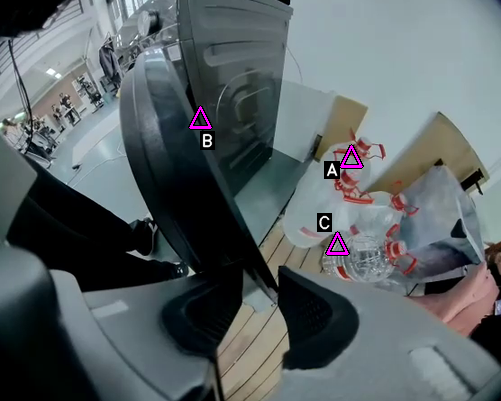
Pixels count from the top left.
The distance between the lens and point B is 12.8 inches.
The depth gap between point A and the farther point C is 10.6 inches.
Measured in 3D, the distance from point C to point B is 32.8 inches.
